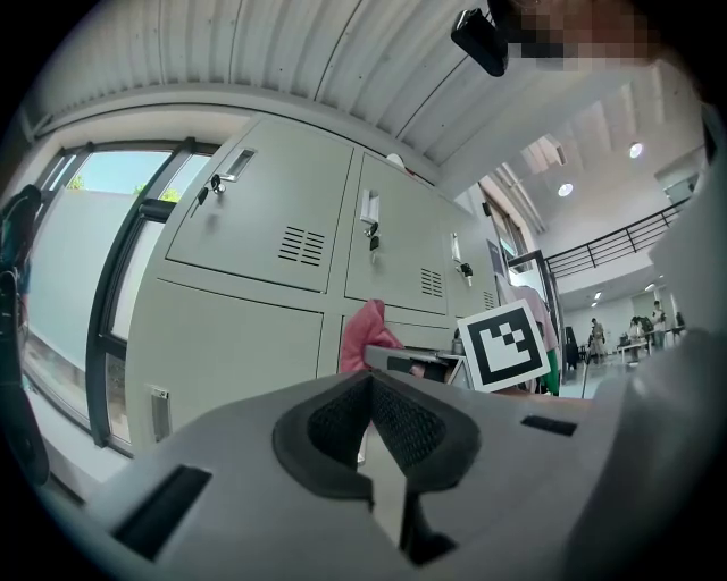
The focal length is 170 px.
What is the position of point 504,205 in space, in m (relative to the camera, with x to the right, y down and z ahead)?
(3.420, -2.039, 3.268)

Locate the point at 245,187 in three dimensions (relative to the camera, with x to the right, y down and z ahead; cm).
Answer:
(-21.2, -18.1, 24.3)

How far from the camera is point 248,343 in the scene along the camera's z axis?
0.654 ft

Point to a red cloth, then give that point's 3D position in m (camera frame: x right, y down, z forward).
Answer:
(367, 333), at (0.003, 0.058, 0.219)

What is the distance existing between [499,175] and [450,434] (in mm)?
4740

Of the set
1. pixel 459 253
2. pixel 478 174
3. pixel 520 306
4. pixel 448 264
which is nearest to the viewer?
pixel 520 306

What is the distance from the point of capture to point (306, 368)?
22.6 centimetres

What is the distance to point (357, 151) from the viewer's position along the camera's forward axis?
0.40 m

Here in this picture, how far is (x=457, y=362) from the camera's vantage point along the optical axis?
13.9cm

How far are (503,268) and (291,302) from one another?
7.645 feet

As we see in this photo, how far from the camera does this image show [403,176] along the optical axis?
458 mm

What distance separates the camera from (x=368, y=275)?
1.029 ft

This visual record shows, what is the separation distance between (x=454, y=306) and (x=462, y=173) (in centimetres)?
137.3

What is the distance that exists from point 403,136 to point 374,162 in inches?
47.01

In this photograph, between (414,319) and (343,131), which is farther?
(343,131)

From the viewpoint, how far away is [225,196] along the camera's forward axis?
0.22 metres

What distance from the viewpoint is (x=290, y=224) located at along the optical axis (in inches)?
10.54

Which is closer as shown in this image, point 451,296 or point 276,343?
point 276,343
